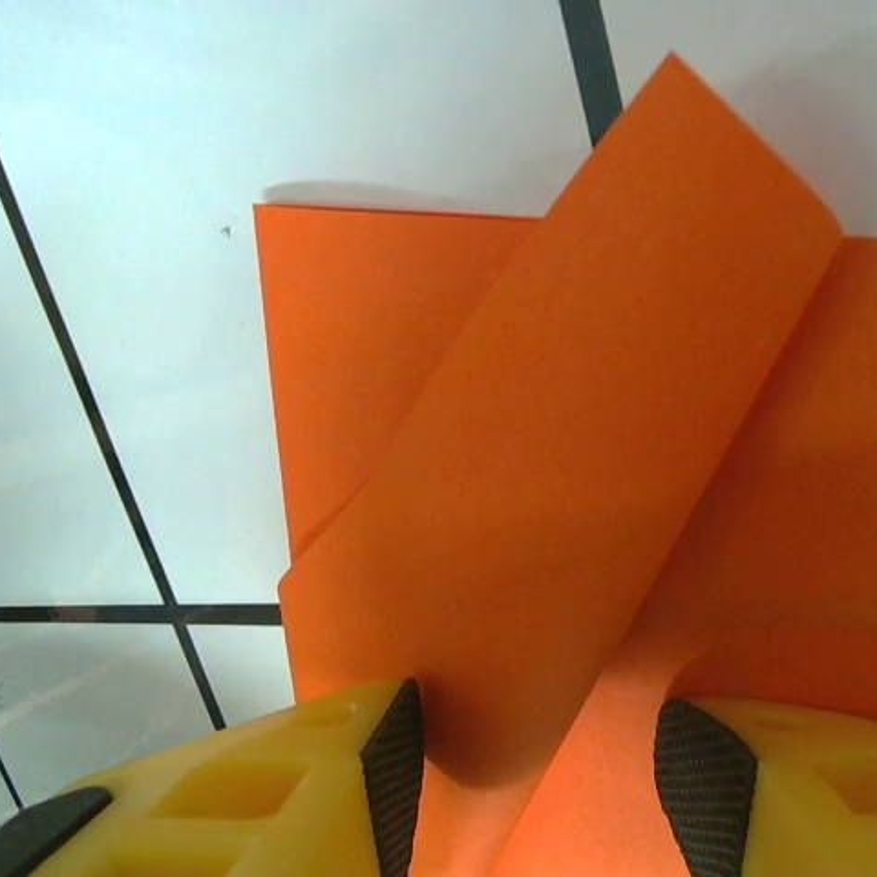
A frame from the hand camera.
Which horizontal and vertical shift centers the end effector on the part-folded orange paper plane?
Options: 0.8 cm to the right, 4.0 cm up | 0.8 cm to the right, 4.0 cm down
0.8 cm to the right, 4.0 cm up
